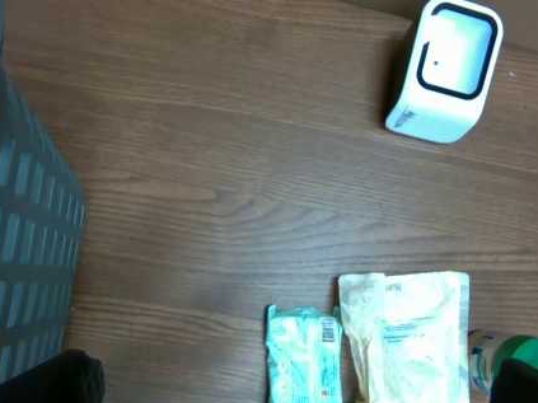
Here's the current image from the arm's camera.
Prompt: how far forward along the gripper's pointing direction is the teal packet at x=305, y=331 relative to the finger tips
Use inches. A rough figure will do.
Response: 10 in

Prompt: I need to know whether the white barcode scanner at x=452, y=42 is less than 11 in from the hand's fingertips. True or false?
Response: False

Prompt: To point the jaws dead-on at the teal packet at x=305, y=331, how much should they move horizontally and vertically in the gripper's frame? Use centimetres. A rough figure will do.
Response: 1 cm right, then 19 cm down

